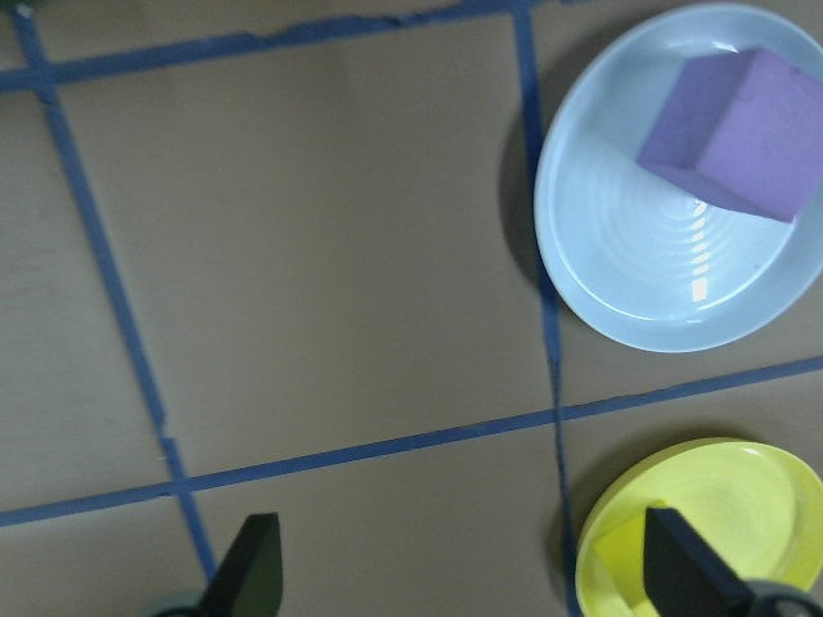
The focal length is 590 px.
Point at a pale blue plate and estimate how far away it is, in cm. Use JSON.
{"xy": [664, 270], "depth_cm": 35.6}
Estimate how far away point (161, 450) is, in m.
0.363
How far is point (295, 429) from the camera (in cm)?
36.8
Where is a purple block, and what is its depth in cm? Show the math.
Pixel: (736, 138)
Edge pixels: (711, 202), (786, 61)
Apparent size = sqrt((786 - 711)^2 + (202 - 61)^2) = 160 px
Actual size: about 7.6 cm
Depth = focal length * actual size / apparent size = 590 * 7.6 / 160 = 28.0 cm
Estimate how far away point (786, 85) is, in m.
0.271
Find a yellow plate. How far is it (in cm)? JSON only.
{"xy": [750, 495], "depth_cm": 42.0}
